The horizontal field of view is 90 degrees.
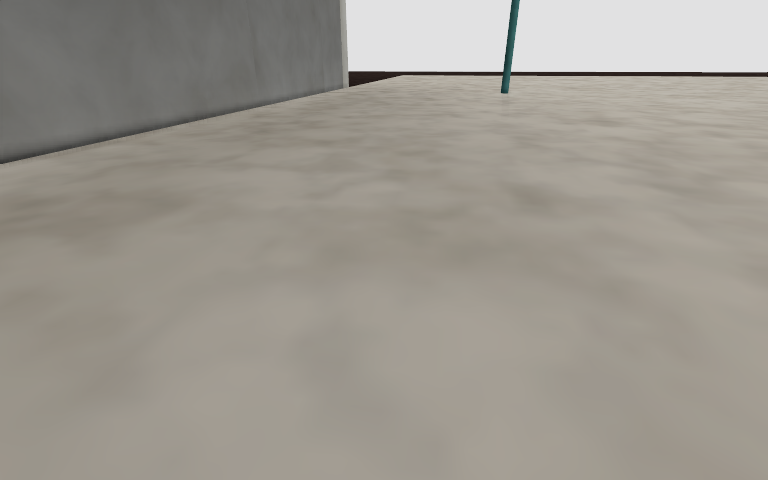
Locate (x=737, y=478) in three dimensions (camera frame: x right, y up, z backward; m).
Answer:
(0.200, -0.135, -0.217)

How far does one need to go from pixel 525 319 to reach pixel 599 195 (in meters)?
0.44

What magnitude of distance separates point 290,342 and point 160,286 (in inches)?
7.11

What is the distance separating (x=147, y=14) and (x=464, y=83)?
3.61 meters

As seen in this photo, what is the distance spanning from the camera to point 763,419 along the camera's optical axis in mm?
252

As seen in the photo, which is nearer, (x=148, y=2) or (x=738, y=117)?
(x=148, y=2)

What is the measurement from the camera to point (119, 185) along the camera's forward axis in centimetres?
73.7

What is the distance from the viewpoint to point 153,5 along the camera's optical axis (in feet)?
4.30

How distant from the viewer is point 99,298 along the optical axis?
0.38 meters

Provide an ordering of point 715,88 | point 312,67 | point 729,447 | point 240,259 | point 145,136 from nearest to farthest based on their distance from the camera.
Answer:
point 729,447 < point 240,259 < point 145,136 < point 312,67 < point 715,88

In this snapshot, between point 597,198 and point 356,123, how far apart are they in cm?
102.3

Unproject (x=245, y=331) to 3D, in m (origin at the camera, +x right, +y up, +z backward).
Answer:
(-0.122, -0.080, -0.336)

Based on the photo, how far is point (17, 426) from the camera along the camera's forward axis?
0.815 ft

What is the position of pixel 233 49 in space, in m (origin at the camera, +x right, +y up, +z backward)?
(-0.704, 0.892, -1.789)

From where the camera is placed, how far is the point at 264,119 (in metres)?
1.59

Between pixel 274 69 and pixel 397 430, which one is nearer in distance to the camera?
pixel 397 430

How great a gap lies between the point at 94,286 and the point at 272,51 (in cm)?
210.6

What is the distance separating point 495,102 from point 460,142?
4.320ft

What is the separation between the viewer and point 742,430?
0.24 meters

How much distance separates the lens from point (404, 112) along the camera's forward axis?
1.81 m

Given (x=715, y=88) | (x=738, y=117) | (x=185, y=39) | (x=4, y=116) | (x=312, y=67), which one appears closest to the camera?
(x=4, y=116)

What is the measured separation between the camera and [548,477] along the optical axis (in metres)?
0.22

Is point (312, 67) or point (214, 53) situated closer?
point (214, 53)
